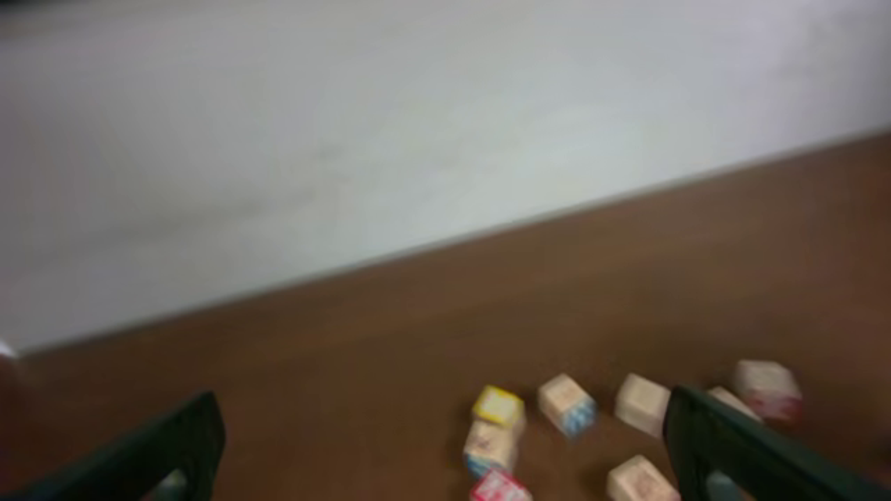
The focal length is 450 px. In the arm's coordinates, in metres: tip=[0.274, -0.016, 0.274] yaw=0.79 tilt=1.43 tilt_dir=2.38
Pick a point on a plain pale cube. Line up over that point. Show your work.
Plain pale cube: pixel (642, 402)
Spot straight below the gripper: below the image
Offset right in the image ~ 0.120 m
Offset up in the image ~ 0.177 m
Image right, in the arm's axes = (cos(yaw), sin(yaw)) = (cos(0.79), sin(0.79)) = (0.704, 0.710)
Image up, in the arm's axes = (-sin(yaw), cos(yaw)) = (-0.710, 0.704)
Move = offset right * image right + offset up * image up = 0.120 * (0.704, 0.710) + 0.177 * (-0.710, 0.704) = (-0.041, 0.210) m
Target = tip + move = (0.274, -0.016) + (-0.041, 0.210) = (0.233, 0.194) m
Distance to move = sqrt((-0.041)**2 + 0.210**2) = 0.214 m
Lined up to begin with (within 0.02 m)? 0.214 >= 0.02, so no
